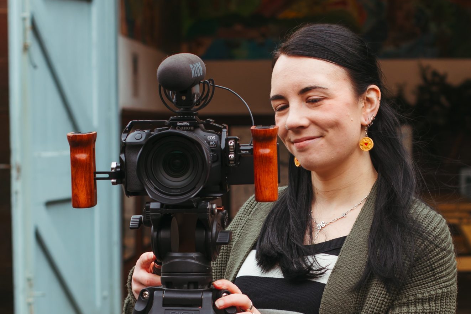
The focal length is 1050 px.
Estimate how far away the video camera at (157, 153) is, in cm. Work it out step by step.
Edge pixels: (67, 135), (276, 135)
Actual span ≈ 35.5 cm
Span in the image = 276 − 67 = 209 px
Distance from the camera = focal length × actual span / span in the image = 1050 × 35.5 / 209 = 178.3 cm
